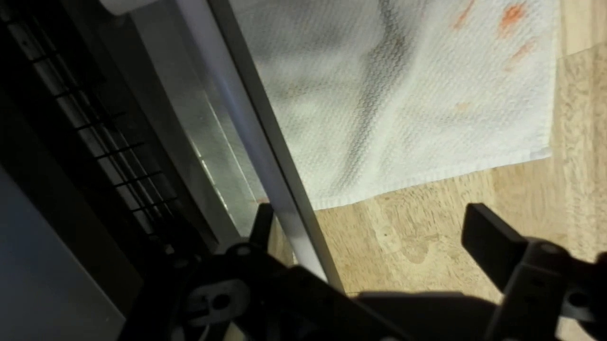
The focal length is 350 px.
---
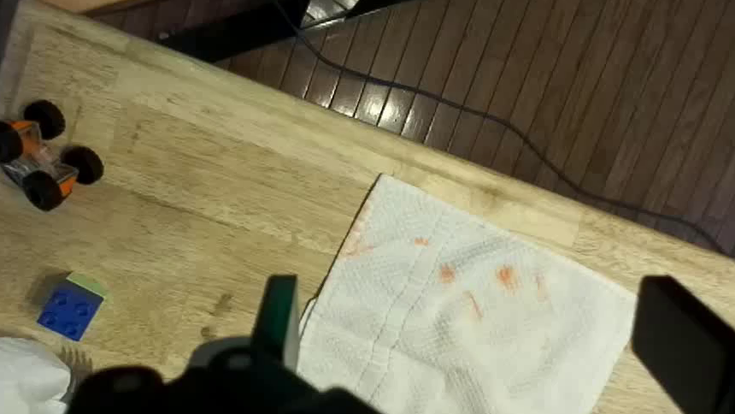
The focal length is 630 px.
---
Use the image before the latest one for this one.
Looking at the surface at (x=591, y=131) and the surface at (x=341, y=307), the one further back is the surface at (x=591, y=131).
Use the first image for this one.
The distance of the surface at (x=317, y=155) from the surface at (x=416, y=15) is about 143 mm.
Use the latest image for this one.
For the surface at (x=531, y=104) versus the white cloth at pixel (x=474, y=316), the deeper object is the surface at (x=531, y=104).
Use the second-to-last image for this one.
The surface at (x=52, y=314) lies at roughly 154 mm from the camera.
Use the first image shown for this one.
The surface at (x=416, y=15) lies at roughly 271 mm from the camera.
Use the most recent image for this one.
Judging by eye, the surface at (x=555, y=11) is 1355 mm from the camera.
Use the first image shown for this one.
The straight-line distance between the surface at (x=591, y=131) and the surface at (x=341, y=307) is 345 mm.
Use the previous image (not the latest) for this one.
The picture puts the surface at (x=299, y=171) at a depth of 339 mm.
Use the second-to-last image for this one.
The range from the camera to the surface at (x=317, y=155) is 330 mm.
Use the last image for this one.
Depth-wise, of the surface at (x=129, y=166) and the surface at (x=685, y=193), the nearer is the surface at (x=129, y=166).
